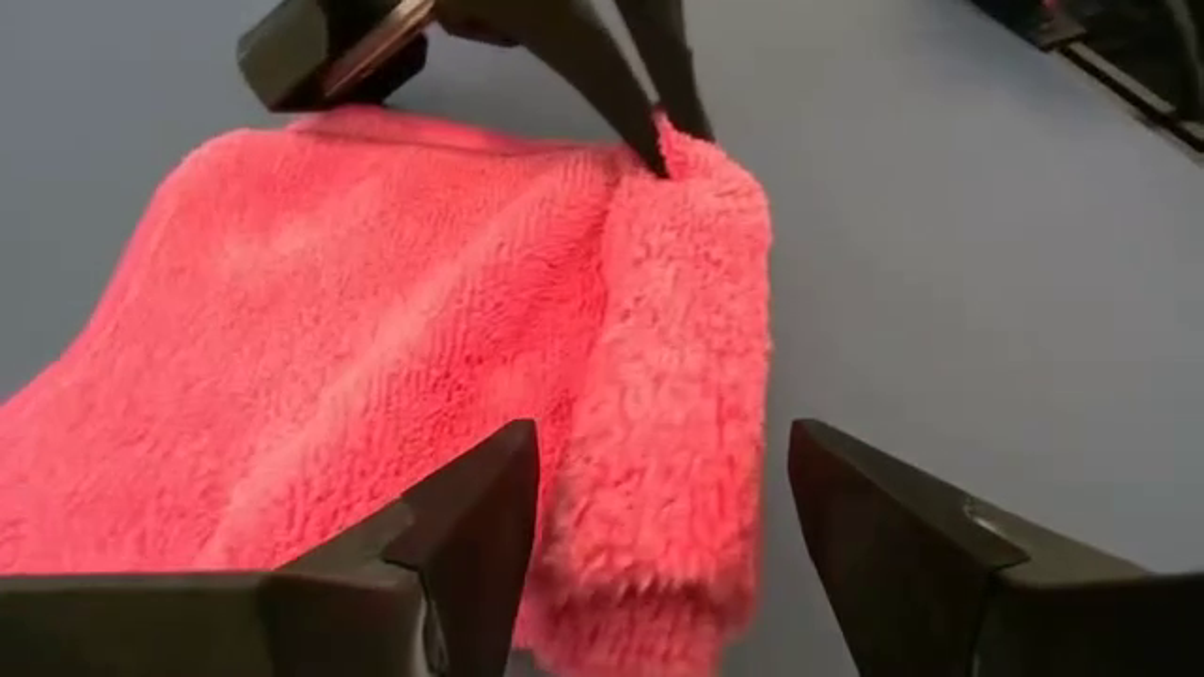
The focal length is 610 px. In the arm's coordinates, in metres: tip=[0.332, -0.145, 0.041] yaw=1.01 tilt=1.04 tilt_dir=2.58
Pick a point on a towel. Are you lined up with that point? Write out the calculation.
Towel: pixel (407, 279)
Where the gripper would land, going straight down: (661, 465)
Error right in the picture ~ -0.066 m
Error up in the picture ~ 0.065 m
Picture right, in the arm's axes = (cos(yaw), sin(yaw)) = (cos(1.01), sin(1.01)) = (0.532, 0.847)
Picture up, in the arm's axes = (-sin(yaw), cos(yaw)) = (-0.847, 0.532)
Move = error right * picture right + error up * picture up = -0.066 * (0.532, 0.847) + 0.065 * (-0.847, 0.532) = (-0.090, -0.021) m
Goal = tip + move = (0.332, -0.145) + (-0.090, -0.021) = (0.242, -0.166) m
Distance to move = sqrt((-0.090)**2 + (-0.021)**2) = 0.092 m
Lined up (within 0.02 m)? 0.092 >= 0.02, so no
